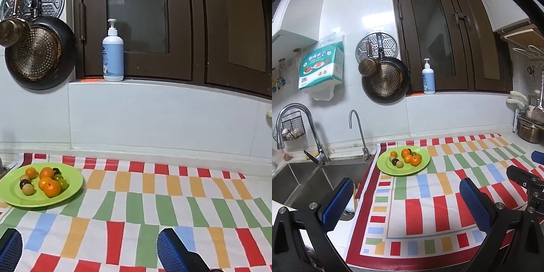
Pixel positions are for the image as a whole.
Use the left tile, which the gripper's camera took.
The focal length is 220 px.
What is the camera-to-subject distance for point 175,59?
2.091ft

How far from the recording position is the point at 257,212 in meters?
0.45

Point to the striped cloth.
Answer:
(122, 246)

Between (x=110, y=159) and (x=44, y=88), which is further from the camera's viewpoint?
(x=110, y=159)

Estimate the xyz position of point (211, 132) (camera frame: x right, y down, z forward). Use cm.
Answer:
(23.5, -1.7, 63.5)

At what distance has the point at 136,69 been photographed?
2.121 feet

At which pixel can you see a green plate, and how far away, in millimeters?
(13,197), 414 millimeters

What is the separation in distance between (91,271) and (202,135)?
1.629 ft

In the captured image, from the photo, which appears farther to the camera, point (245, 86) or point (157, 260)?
point (245, 86)

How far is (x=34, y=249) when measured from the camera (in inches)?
11.67

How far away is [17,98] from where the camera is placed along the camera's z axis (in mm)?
594

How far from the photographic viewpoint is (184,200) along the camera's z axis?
491 mm

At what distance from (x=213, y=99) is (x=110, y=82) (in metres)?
0.30

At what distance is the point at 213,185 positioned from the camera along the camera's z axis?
0.57 meters

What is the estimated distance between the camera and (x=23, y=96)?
1.947 feet

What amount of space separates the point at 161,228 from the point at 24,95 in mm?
539

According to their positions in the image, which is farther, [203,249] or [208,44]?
[208,44]

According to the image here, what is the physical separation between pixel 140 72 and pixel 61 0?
1.063 ft

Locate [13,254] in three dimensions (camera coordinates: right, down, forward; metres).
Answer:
(-0.058, 0.057, 0.080)
